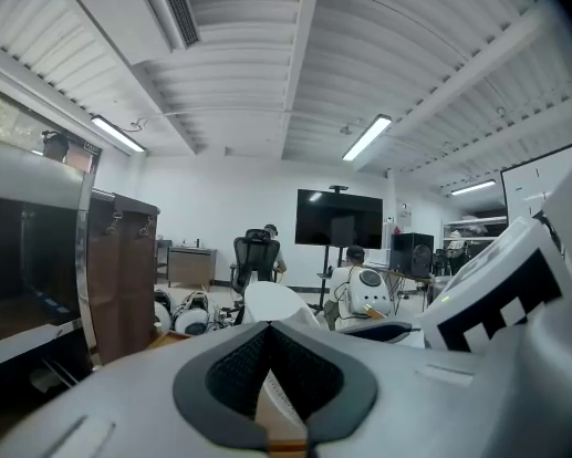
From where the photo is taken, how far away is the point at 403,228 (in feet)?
11.015

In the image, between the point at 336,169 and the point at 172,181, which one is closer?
the point at 172,181

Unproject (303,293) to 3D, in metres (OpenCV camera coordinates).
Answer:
(0.363, 1.257, 3.114)

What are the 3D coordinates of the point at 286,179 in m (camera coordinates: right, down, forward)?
(0.010, -1.010, 3.365)

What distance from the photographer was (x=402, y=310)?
2.557m

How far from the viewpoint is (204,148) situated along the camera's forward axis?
3149 mm

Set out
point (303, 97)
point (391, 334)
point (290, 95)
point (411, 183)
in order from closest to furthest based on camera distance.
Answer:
point (391, 334)
point (290, 95)
point (303, 97)
point (411, 183)

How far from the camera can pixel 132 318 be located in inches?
13.41

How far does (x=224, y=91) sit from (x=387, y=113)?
227.1 cm

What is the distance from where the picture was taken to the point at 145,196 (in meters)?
2.792

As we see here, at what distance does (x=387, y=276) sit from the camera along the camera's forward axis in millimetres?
2197

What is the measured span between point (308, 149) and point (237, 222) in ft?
6.731

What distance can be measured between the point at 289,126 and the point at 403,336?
3050 millimetres

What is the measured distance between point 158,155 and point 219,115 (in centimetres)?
191.5

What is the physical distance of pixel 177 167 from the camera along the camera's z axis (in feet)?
9.837

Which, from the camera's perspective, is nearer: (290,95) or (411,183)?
(290,95)

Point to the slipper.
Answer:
(274, 299)

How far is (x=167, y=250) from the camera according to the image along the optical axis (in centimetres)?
246.7
